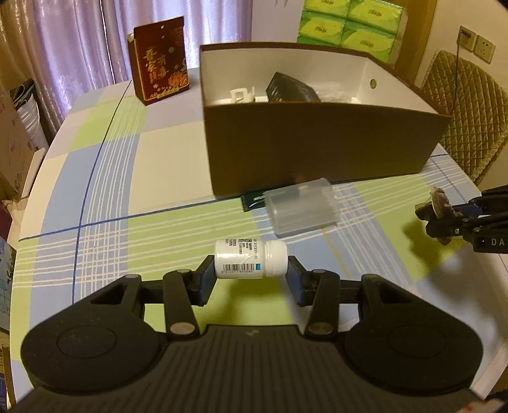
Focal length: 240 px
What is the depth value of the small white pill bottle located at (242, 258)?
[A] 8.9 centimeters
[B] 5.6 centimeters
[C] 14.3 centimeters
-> [C] 14.3 centimeters
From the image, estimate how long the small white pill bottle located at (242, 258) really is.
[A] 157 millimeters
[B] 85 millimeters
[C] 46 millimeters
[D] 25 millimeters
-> [C] 46 millimeters
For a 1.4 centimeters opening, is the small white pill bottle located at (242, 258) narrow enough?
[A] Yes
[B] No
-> [B] No
